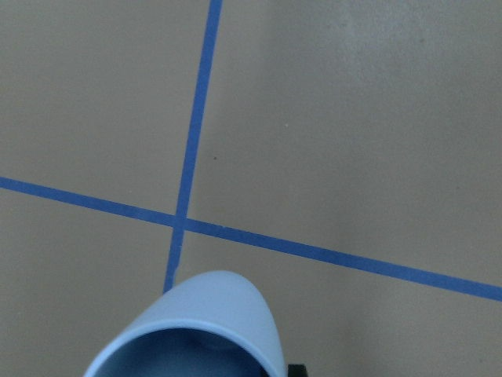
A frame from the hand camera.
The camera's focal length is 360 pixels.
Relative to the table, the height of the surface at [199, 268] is 0.0 cm.
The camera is 31.2 cm above the table.
